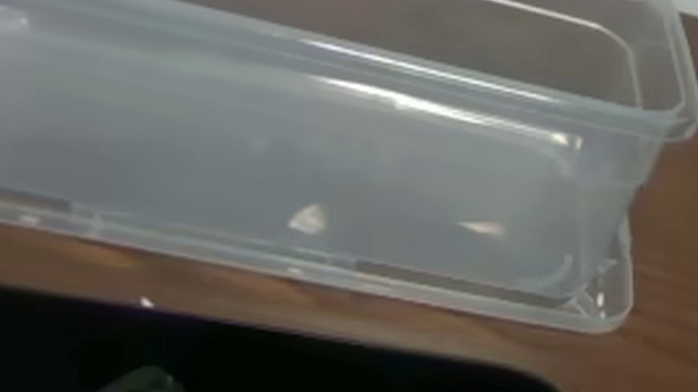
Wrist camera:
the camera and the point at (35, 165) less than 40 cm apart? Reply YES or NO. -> YES
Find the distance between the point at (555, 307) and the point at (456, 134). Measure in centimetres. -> 9.2 cm
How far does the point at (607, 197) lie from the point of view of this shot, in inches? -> 11.6 in
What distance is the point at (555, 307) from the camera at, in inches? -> 13.0 in
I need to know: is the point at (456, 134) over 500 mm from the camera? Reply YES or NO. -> NO
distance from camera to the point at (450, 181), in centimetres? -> 29.9 cm
